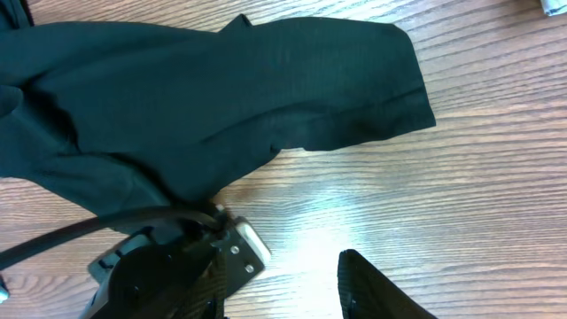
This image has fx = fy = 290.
For the fingertips to be even with the cloth @ 151,110, the arm must advance 24 centimetres.
